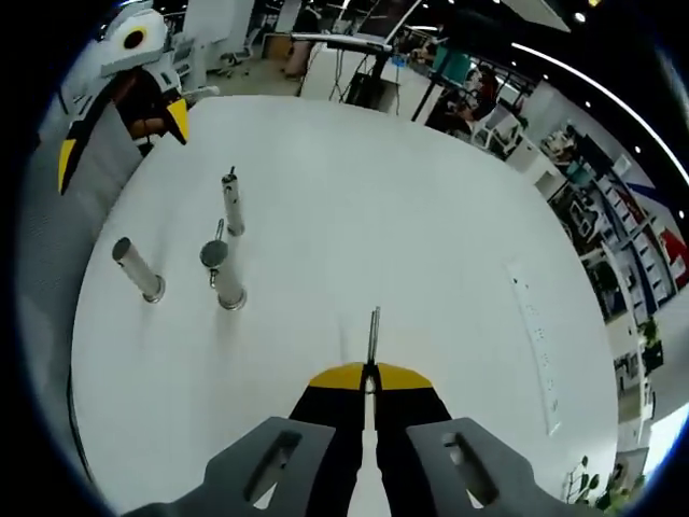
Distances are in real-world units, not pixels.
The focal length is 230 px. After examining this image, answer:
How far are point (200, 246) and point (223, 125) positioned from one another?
27.1 cm

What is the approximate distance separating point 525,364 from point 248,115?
61.5cm

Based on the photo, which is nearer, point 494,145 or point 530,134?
point 494,145

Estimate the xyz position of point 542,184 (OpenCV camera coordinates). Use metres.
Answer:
(2.802, -1.209, 2.502)

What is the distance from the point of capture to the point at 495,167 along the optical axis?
583 mm

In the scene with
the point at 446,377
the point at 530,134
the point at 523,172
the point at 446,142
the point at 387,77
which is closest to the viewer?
the point at 446,377

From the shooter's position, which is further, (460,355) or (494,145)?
(494,145)

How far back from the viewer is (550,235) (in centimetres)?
48.8

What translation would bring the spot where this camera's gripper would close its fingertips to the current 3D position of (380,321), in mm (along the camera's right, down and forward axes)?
(17, -10, 79)

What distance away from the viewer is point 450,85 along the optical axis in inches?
48.65

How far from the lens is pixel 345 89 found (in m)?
1.557

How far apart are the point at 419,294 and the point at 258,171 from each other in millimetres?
245

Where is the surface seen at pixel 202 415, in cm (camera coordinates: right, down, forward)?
(-11.6, 11.3, 11.4)

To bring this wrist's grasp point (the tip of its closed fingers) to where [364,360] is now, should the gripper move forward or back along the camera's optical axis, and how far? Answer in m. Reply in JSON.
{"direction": "forward", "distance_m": 0.055}

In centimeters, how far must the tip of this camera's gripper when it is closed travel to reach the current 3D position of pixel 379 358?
6.3

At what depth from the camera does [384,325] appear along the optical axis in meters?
0.203

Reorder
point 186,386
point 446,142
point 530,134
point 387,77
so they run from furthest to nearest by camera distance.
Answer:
point 530,134 > point 387,77 > point 446,142 > point 186,386

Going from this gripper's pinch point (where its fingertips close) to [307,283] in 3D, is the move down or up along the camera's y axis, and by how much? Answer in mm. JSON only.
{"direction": "up", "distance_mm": 44}

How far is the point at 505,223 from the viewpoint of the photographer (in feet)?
1.289

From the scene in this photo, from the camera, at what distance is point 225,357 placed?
0.478 ft

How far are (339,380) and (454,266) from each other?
0.751 ft

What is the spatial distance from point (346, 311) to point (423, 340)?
0.080 meters

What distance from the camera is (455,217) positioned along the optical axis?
334 millimetres

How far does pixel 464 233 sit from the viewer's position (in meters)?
0.319

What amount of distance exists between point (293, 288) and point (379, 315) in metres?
0.081

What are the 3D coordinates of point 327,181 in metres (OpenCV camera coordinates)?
(-0.039, -0.107, 0.284)
